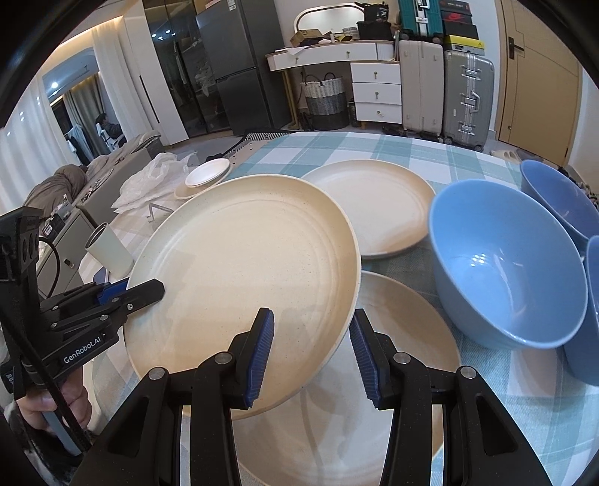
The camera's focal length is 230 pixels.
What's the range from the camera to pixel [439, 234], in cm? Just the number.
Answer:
15.5
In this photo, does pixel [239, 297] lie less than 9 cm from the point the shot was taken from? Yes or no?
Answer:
No
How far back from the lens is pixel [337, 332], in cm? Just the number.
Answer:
11.4
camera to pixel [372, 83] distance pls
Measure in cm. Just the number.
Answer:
118.7
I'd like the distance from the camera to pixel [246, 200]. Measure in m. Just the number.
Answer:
0.198
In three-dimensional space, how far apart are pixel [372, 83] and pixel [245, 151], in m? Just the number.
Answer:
1.082
